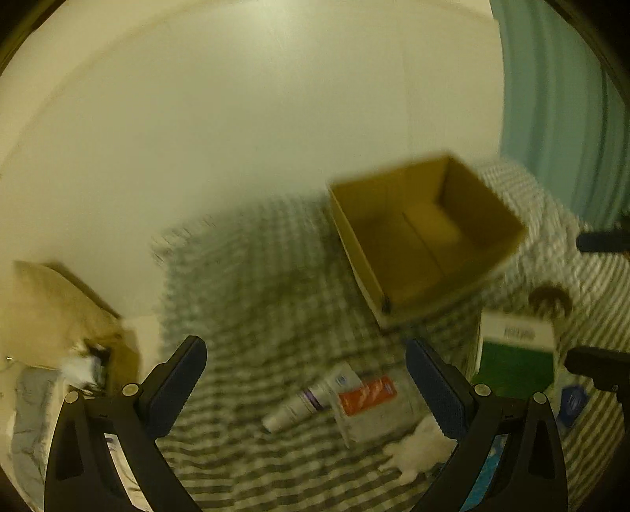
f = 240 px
[request] Distance from camera: which is greater, the spot at (140, 162) or the spot at (260, 465)?
[reply] spot at (140, 162)
[request] Distance from camera: which is greater, the spot at (294, 458) or the spot at (206, 252)?
[reply] spot at (206, 252)
[request] Distance from camera: which is greater, the spot at (185, 320) or the spot at (332, 254)?
[reply] spot at (332, 254)
[request] In three-dimensional space, how far apart are the spot at (260, 465) and the spot at (209, 301) (cm)? Round it. Number only.
[reply] 22
